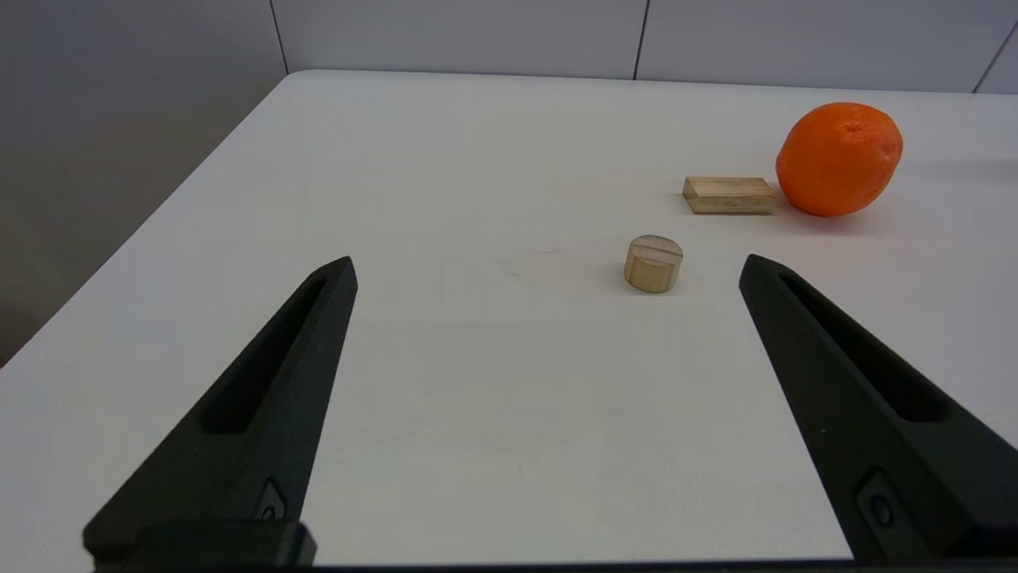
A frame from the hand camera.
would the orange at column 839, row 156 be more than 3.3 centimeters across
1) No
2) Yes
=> 2)
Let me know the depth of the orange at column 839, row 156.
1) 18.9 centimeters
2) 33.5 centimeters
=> 2)
